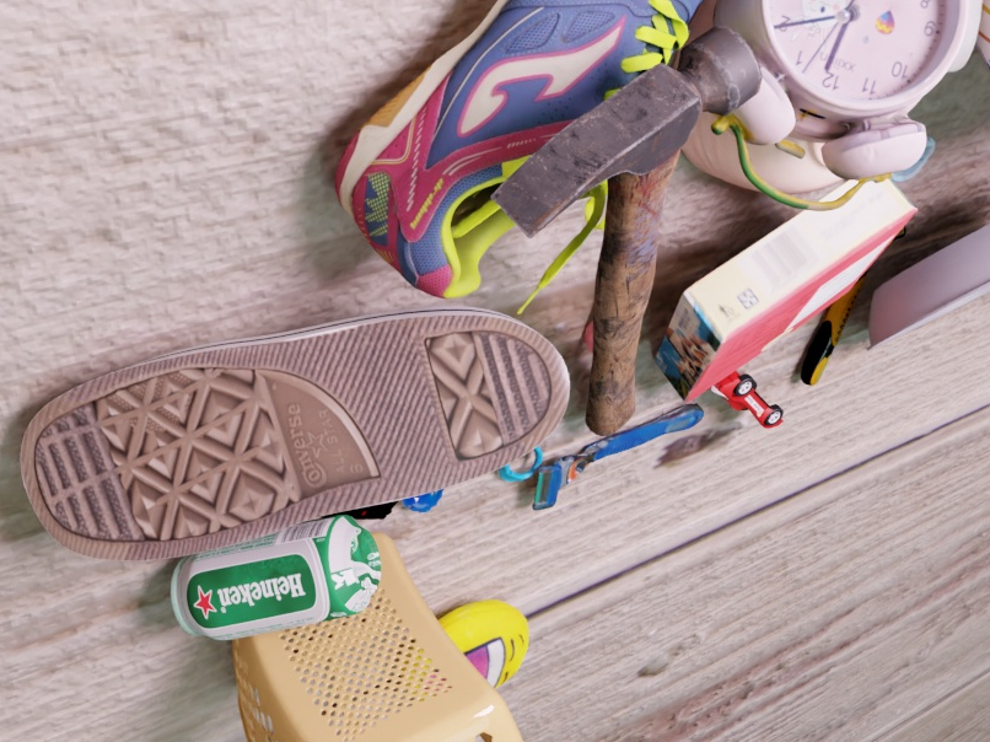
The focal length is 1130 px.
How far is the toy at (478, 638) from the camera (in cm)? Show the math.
Opposite edges: (453, 608), (513, 675)
Actual span ≈ 6.2 cm
Span in the image = √((513 − 453)² + (675 − 608)²) = 90 px
Distance = focal length × actual span / span in the image = 1130 × 6.2 / 90 = 77.8 cm
